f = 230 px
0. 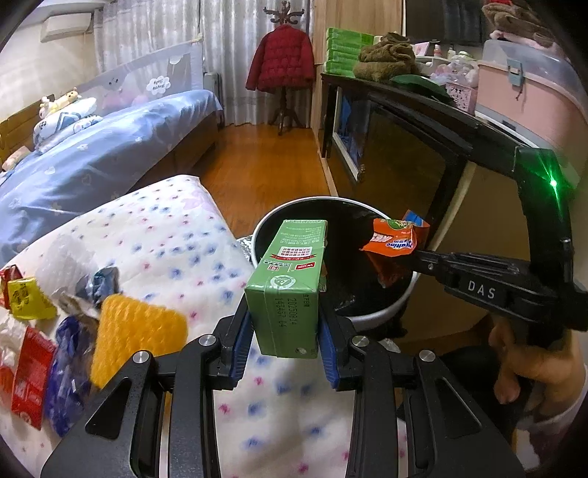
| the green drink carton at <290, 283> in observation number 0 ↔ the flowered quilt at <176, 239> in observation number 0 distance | 0.18 meters. |
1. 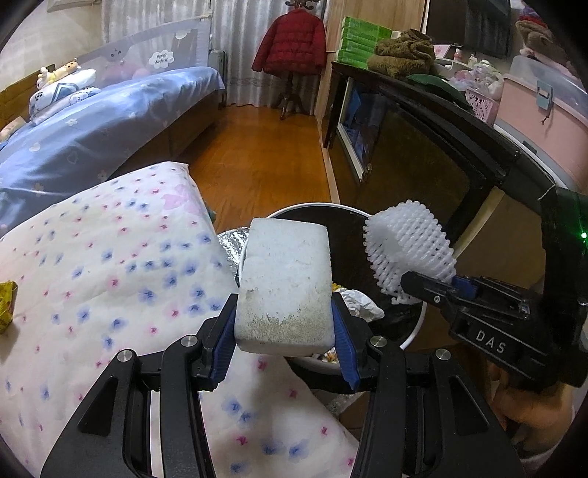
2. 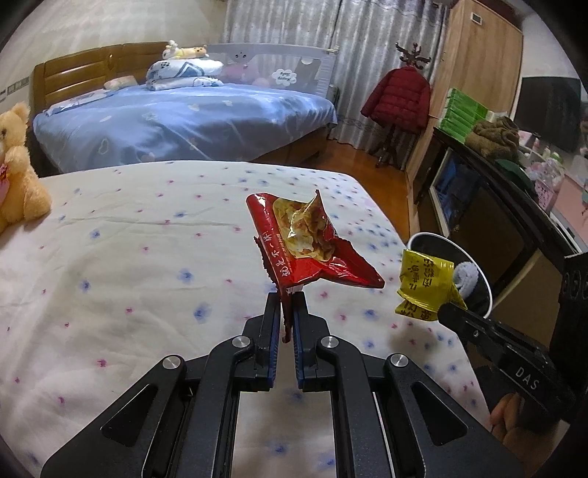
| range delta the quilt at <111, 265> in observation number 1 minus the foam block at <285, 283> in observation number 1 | 0.05 meters. |
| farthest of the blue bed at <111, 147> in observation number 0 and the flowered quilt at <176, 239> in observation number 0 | The blue bed. |
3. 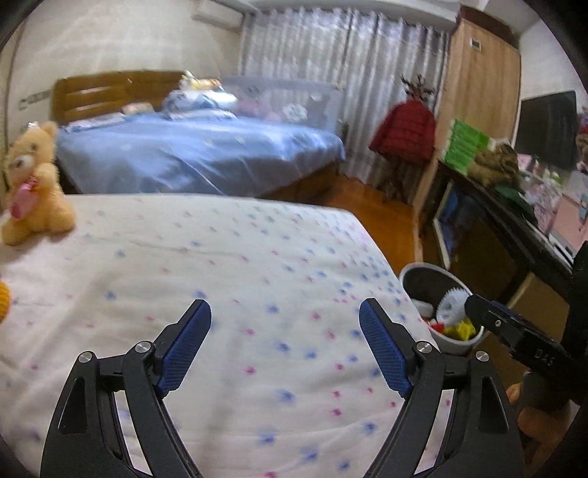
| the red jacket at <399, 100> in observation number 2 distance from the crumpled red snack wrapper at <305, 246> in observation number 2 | 2.26 meters. |
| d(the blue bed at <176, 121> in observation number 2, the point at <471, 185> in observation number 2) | 0.96 meters. |
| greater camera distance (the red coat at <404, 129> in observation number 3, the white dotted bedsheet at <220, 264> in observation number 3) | The red coat. |
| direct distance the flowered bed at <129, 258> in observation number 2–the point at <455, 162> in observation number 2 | 1.22 meters. |
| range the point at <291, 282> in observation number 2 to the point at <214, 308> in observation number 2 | 0.11 meters. |
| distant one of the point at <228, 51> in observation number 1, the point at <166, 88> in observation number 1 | The point at <228, 51> in observation number 1. |
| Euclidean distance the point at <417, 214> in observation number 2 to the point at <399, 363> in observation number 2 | 1.38 meters. |
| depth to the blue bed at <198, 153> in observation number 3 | 0.60 meters. |
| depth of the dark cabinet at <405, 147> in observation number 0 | 0.36 meters. |
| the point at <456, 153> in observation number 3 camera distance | 1.14 meters. |
